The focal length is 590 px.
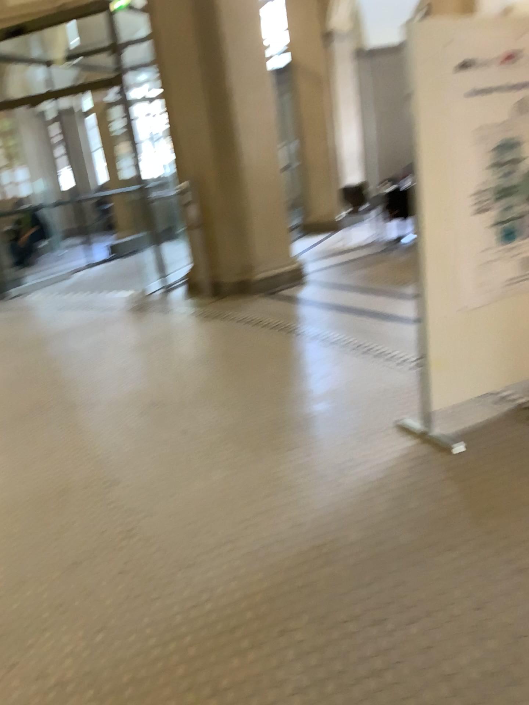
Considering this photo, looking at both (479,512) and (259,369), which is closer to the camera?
(479,512)

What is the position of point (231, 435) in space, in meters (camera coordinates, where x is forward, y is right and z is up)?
(3.37, -0.20, -0.49)

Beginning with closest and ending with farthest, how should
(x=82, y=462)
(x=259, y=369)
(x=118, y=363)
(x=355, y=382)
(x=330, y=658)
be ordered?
(x=330, y=658) < (x=82, y=462) < (x=355, y=382) < (x=259, y=369) < (x=118, y=363)

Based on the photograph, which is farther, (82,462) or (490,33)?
(82,462)

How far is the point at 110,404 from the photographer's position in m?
4.06

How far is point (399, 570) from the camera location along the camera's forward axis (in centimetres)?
214

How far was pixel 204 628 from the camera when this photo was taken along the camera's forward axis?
79.0 inches

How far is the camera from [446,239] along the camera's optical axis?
2.78 m

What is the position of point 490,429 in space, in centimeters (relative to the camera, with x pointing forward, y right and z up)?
(303, 117, -41)

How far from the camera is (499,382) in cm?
319

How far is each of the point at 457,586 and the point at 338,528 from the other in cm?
53

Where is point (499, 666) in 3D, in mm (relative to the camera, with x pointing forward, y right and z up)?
(1721, 685, -930)

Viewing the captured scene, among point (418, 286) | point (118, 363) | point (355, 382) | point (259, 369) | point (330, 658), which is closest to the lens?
point (330, 658)

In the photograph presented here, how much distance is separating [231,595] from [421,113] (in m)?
2.14

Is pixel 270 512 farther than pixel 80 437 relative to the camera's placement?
No

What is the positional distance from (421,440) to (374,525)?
0.76 meters

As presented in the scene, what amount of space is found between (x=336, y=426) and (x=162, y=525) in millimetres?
1153

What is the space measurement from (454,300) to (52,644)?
89.2 inches

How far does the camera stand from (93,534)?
8.55 ft

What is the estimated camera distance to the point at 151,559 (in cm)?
239

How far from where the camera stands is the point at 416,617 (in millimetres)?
1926

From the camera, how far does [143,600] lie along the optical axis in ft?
7.13

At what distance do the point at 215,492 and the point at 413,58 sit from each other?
2142mm
